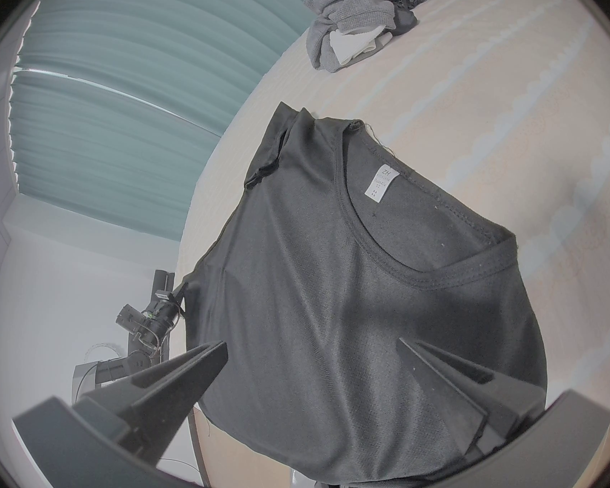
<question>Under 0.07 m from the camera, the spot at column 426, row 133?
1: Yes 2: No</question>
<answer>2</answer>
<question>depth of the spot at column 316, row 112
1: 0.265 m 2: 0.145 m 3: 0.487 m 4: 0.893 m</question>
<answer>1</answer>
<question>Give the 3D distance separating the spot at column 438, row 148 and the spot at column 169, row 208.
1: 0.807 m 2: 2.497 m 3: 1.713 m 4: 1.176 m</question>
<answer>2</answer>
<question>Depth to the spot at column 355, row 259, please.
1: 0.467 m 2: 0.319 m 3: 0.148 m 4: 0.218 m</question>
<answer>3</answer>
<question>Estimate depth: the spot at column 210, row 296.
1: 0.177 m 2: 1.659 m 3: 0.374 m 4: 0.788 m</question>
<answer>3</answer>
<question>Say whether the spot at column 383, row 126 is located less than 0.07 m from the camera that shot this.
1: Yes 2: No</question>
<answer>2</answer>
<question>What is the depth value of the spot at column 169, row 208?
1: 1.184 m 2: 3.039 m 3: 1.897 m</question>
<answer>3</answer>
